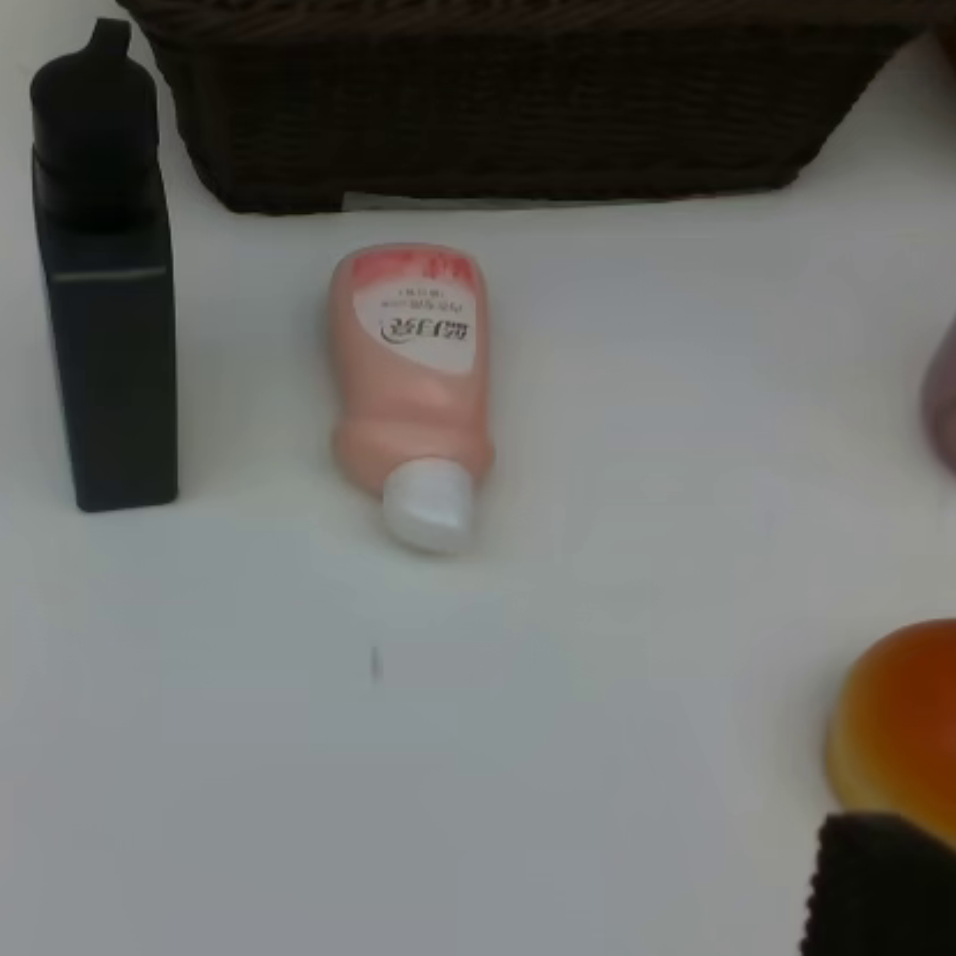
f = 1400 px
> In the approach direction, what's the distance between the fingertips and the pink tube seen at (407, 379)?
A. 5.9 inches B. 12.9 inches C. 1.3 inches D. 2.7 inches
B. 12.9 inches
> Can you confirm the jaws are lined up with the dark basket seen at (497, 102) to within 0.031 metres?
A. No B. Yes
A. No
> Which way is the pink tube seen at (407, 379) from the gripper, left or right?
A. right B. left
A. right
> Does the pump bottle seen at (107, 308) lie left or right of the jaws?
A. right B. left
B. left
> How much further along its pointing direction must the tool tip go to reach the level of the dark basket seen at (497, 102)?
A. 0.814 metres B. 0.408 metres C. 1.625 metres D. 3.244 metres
B. 0.408 metres
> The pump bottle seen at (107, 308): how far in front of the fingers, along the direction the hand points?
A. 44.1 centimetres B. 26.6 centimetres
B. 26.6 centimetres
